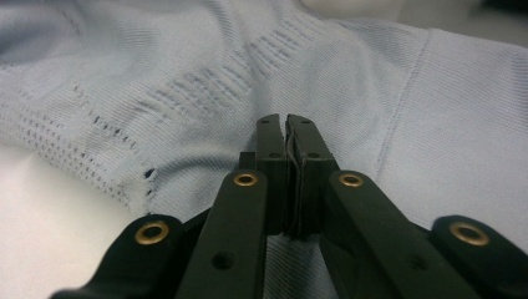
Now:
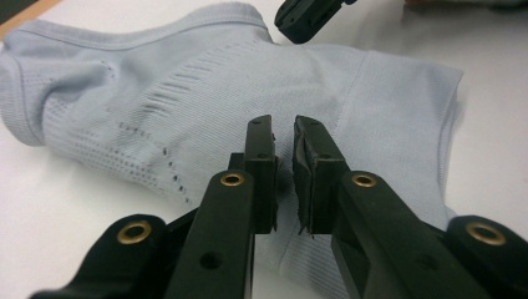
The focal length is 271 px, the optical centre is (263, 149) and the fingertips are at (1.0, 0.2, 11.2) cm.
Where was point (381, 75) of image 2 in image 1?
[449, 69]
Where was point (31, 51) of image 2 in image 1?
out of view
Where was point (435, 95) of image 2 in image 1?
[522, 93]
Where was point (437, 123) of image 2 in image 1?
[523, 130]
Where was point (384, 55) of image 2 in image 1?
[453, 37]
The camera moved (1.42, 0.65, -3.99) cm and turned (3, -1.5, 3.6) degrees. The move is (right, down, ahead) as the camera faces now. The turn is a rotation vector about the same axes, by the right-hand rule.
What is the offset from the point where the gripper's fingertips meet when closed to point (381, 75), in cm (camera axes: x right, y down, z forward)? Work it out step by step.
Match in image 1: (449, 69)
Lens distortion: small
Without the rotation = (449, 69) rotated by (-3, 1.5, -3.6) degrees = (452, 71)
Shift in x = 452 - 381 = 71 px
Pixels from centre = 452 - 263 = 189 px
Depth = (focal length * move right - pixels from centre * move ahead) / shift = (271 * 1.42 - 189 * (-3.99)) / 71 = (384.82 - (-754.11)) / 71 = 1138.93 / 71 = 16.0 cm
Right of the camera = (x - centre x) * depth / focal length = (381 - 263) * 16.0 / 271 = 7.0 cm
Down from the camera = (y - centre y) * depth / focal length = (75 - 149) * 16.0 / 271 = -4.4 cm
From the fingertips = (right, down, depth) - fingertips = (7.0, -4.4, 16.0) - (1.0, 0.2, 11.2) = (6.0, -4.6, 4.8) cm
Would the fingertips close on that exact spot? no
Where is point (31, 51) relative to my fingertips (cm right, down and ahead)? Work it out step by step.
Match in image 1: out of view, so can't triangulate
Estimated depth: about 19.1 cm
Right of the camera: about -16.5 cm
Down from the camera: about -7.0 cm
From the fingertips = (right, down, depth) - fingertips = (-16.5, -7.0, 19.1) - (1.0, 0.2, 11.2) = (-17.5, -7.2, 7.9) cm
Would the fingertips close on that exact spot? no
